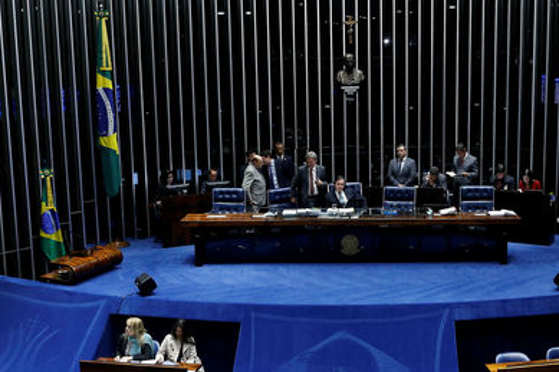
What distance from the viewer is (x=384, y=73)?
1485 centimetres

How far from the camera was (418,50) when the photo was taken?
47.7 feet

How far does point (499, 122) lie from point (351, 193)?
12.2 ft

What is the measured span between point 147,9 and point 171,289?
6.06 meters

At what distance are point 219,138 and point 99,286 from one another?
15.4 ft

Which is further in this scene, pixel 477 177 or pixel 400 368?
pixel 477 177

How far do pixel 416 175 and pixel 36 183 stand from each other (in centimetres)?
637

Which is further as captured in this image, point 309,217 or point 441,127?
point 441,127

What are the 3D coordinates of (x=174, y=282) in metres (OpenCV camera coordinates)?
(-1.49, 1.38, 10.91)

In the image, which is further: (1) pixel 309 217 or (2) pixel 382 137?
(2) pixel 382 137

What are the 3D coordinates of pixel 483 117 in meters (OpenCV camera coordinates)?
(3.96, -1.34, 14.20)

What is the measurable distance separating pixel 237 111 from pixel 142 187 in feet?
7.70

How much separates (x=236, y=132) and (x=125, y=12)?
3.03 m

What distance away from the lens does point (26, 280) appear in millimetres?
11157

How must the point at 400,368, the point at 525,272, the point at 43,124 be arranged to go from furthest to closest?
1. the point at 43,124
2. the point at 525,272
3. the point at 400,368

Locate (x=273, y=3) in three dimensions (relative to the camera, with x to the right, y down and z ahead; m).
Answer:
(-0.10, -3.62, 14.84)

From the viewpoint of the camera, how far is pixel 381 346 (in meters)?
9.01

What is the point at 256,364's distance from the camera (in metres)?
9.08

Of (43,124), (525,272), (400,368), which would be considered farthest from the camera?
(43,124)

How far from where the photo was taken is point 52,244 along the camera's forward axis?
11743 mm

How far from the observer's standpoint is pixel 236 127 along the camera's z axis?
14.8 m

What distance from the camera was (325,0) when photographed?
48.5ft

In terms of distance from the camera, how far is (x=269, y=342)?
922 centimetres
